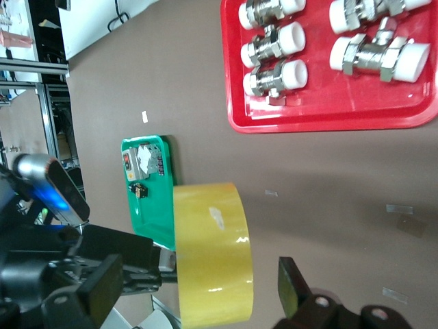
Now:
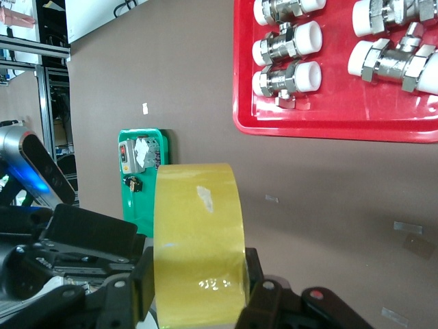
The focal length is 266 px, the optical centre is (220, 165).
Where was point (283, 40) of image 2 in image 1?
[268, 42]
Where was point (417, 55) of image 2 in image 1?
[390, 47]
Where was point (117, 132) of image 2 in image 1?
[119, 142]
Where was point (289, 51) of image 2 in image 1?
[274, 52]
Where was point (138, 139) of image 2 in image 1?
[140, 147]
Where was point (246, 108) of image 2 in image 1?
[239, 109]
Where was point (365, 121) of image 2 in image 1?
[352, 112]
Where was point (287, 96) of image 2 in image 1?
[276, 95]
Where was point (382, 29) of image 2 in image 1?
[358, 26]
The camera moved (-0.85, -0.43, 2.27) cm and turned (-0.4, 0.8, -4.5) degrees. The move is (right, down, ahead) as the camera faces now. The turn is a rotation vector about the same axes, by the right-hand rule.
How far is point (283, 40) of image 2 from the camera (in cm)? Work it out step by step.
Match in image 1: (268, 42)
Lens distortion: small
Without the rotation = (268, 42) rotated by (0.4, -0.8, 4.5) degrees = (274, 44)
Shift in x = 274 - 283 = -9 px, too small to triangulate
Depth ~ 38.0 cm
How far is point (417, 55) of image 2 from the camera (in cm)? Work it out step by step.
Match in image 1: (390, 47)
Lens distortion: small
Without the rotation = (390, 47) rotated by (0.4, -0.8, 4.5) degrees = (394, 59)
Shift in x = 394 - 417 = -23 px
Pixels from centre = 394 - 220 = 174 px
Depth = (focal length * move right - pixels from centre * move ahead) / shift = (266 * (-0.85) - 174 * 2.27) / (-23) = (-226.1 - 394.98) / (-23) = -621.08 / (-23) = 27.0 cm
